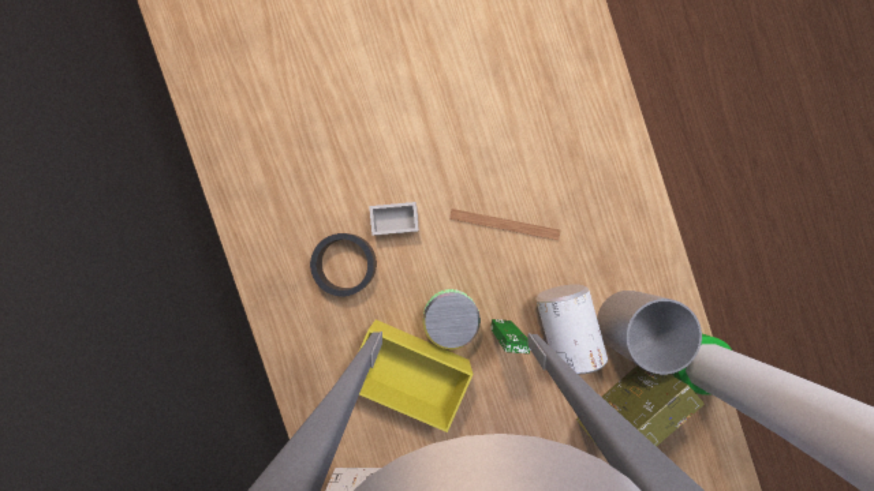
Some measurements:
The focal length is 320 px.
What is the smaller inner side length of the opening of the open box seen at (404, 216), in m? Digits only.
0.034
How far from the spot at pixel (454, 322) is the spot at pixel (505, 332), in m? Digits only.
0.077
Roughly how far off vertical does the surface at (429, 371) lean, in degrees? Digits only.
90
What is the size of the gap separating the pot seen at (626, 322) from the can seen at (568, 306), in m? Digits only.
0.015
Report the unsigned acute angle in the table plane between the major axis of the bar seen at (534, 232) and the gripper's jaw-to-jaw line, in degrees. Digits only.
10
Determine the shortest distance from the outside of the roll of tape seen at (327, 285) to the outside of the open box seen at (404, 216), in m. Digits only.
0.016
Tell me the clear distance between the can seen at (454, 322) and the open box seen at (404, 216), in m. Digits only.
0.099
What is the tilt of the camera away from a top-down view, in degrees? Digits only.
1
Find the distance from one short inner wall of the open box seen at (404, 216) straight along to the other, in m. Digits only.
0.060
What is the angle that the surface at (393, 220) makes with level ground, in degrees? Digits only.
0
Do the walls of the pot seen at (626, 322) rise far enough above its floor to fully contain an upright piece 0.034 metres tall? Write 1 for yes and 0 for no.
1
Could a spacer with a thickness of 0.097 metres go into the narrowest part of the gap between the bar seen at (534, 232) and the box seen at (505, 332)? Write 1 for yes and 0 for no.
1
